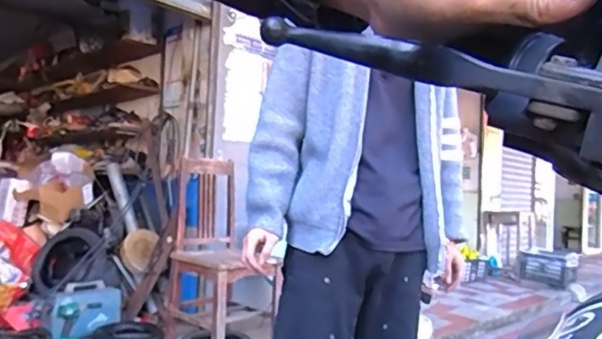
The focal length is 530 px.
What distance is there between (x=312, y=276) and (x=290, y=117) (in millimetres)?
367

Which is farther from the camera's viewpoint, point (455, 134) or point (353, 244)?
point (455, 134)

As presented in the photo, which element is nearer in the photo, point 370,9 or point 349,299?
point 370,9

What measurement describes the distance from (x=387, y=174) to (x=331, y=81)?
24.7 centimetres

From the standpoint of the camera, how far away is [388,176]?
120.7 centimetres

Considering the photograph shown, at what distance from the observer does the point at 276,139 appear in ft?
3.998

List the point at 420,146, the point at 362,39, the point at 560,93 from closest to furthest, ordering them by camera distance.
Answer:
the point at 560,93
the point at 362,39
the point at 420,146

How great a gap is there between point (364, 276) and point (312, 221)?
165 mm

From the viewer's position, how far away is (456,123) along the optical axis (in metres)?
1.360

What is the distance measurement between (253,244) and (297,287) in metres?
0.146

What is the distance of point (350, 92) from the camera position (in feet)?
3.910

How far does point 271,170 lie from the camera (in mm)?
1211

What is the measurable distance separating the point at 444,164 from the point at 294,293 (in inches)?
20.09

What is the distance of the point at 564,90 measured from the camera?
235mm

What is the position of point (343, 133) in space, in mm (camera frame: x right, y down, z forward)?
(100, -81, 1194)

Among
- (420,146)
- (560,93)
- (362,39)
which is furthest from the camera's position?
(420,146)

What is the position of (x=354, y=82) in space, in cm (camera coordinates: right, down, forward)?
(12.5, -19.6, 120.1)

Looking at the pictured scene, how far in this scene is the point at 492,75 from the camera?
25.2cm

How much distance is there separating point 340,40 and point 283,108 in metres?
0.932

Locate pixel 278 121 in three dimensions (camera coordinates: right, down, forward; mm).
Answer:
(-48, -110, 1228)

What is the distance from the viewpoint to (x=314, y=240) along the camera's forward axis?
115.2 cm

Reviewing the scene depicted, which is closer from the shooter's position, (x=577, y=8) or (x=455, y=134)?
(x=577, y=8)

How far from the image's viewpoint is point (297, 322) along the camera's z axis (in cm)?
112.7
